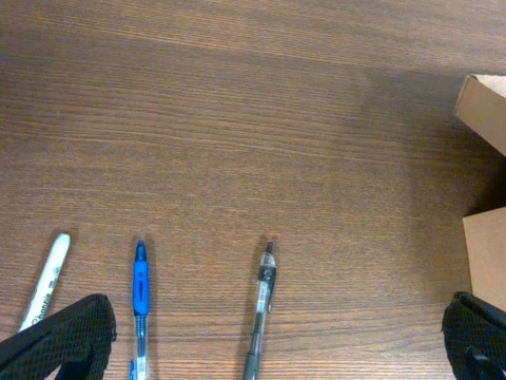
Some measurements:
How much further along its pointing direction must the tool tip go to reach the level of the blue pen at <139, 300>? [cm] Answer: About 12.7 cm.
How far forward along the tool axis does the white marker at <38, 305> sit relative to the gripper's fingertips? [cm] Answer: About 11.7 cm.
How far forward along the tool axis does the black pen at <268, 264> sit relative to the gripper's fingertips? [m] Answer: About 0.160 m.
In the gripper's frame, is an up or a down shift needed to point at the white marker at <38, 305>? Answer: Down.
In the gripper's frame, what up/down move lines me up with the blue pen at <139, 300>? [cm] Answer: 11.8 cm down.
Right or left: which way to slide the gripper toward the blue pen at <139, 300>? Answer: Left.
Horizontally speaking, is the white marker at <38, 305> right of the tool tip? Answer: No.
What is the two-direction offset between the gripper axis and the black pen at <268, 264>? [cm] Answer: 1.3 cm to the left / 10.9 cm down.
